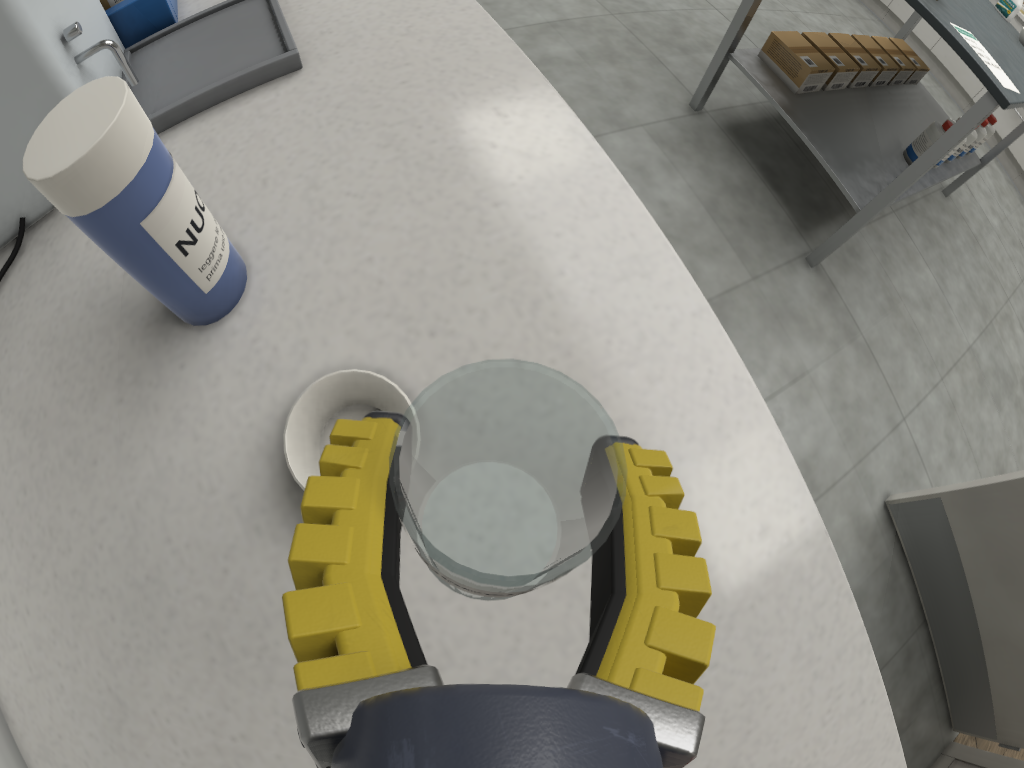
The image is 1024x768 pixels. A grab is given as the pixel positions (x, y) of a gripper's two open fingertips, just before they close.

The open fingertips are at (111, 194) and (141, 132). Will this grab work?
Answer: No

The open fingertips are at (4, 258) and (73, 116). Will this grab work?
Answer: No

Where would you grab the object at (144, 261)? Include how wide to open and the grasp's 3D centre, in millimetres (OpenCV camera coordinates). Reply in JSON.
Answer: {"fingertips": [[45, 230], [168, 109]], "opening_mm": 80, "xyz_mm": [-185, -99, 160]}

